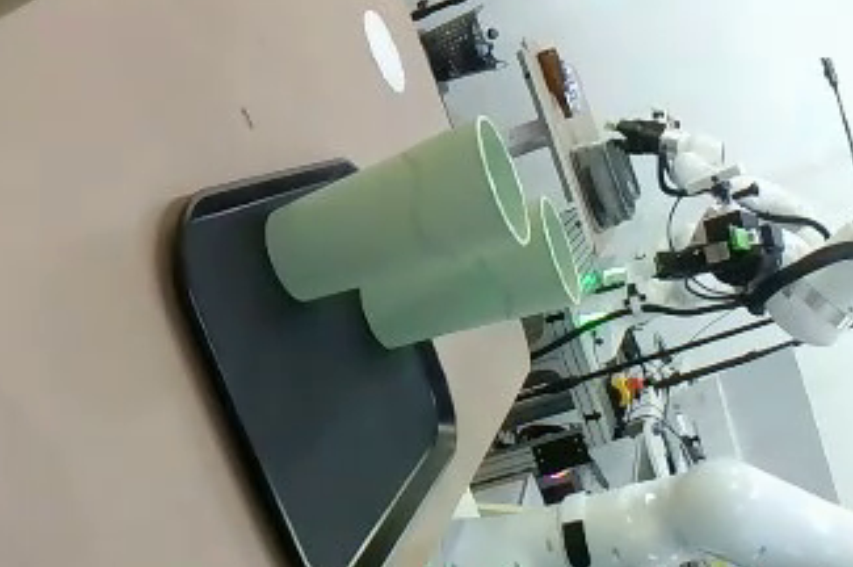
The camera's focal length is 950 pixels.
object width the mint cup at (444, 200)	7.0 centimeters
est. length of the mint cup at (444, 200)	17.1 centimeters
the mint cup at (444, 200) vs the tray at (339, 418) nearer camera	The mint cup
